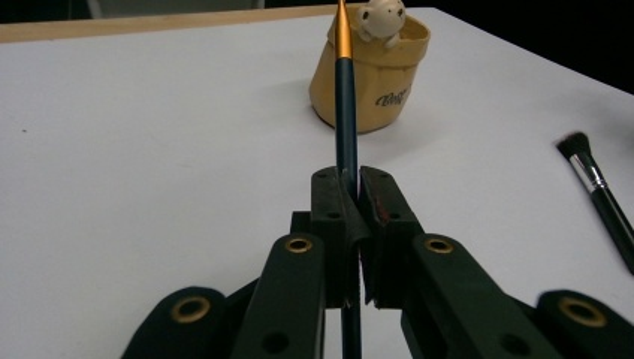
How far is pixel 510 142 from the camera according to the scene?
303mm

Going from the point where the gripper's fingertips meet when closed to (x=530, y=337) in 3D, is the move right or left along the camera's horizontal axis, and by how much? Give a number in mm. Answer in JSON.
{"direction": "right", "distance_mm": 22}

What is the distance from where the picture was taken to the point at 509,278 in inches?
7.48

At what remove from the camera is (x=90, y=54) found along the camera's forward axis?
11.43 inches

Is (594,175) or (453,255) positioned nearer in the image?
(453,255)

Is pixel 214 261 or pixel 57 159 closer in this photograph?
pixel 214 261

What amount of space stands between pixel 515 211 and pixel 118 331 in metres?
0.251

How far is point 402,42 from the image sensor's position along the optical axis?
0.223 m

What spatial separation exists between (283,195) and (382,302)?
133mm

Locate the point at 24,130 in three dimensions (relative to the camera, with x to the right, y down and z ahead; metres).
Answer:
(-0.190, -0.032, 0.209)

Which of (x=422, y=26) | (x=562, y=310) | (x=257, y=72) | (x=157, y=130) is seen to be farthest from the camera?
(x=257, y=72)

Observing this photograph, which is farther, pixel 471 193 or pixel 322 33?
pixel 322 33

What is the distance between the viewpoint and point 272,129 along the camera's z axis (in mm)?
256

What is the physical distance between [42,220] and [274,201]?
0.120 meters

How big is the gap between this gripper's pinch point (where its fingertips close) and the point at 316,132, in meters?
0.156

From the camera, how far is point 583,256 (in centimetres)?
21.3

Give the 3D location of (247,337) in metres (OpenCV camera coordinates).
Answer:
(-0.010, 0.024, 0.048)

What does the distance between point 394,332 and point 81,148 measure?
215mm

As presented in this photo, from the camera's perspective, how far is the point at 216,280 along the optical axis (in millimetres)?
158

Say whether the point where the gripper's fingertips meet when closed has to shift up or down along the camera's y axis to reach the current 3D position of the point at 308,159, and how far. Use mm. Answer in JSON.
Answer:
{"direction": "up", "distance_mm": 23}

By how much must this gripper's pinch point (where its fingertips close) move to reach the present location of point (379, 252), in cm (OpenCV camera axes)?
(0.5, 1.0, -3.6)

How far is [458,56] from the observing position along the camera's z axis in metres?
0.448

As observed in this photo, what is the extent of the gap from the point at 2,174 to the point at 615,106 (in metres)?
0.600

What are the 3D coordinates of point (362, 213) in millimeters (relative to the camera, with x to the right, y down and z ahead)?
(13, 9, 93)

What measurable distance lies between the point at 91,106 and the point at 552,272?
33.3 cm

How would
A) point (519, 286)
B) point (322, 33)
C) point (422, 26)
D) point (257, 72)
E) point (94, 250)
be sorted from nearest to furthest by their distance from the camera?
1. point (94, 250)
2. point (519, 286)
3. point (422, 26)
4. point (257, 72)
5. point (322, 33)

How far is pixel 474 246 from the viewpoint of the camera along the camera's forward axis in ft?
0.668
